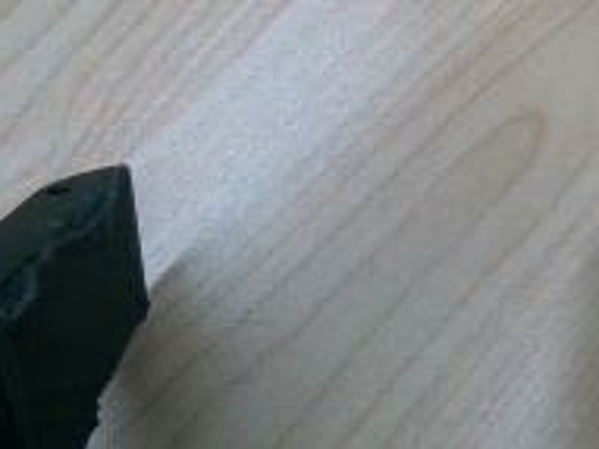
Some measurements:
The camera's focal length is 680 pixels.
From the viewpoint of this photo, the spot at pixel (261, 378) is 0.099 m away.
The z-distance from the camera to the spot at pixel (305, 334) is 0.102 m.
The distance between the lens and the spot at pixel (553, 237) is 0.105 m.
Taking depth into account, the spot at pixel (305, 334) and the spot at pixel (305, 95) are 0.042 m apart.
